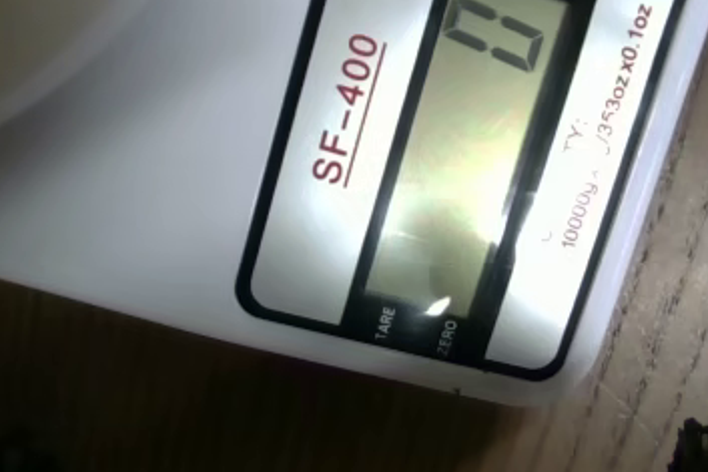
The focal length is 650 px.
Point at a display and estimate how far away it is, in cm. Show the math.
Location: (500, 27)
Opposite edges: (412, 130), (518, 161)
Size in the image = √((518 - 412)² + (161 - 130)²) = 110 px
Physical size ≈ 1.8 cm
Depth = focal length · physical size / size in the image = 650 · 1.8 / 110 = 10.6 cm
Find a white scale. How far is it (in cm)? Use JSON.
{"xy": [331, 179], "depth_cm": 9.9}
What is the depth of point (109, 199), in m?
0.097
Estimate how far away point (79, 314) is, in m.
0.122
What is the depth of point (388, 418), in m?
0.127
